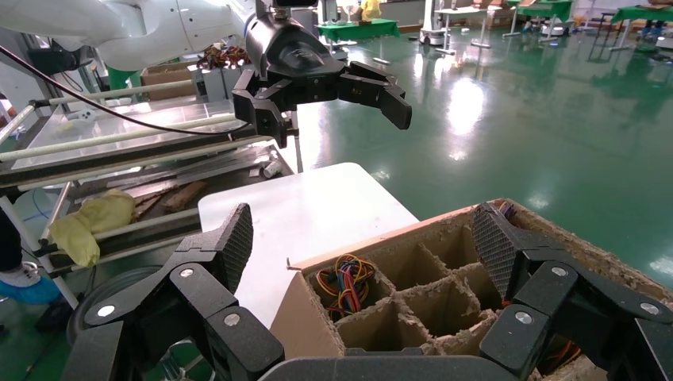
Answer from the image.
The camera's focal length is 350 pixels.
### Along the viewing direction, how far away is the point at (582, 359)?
35.3 cm

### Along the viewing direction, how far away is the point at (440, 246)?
55.9 cm

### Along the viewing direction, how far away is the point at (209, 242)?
11.8 cm

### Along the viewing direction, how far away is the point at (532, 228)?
54.9 cm

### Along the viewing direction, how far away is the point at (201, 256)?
10.9 cm

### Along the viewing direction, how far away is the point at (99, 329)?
7.9 cm

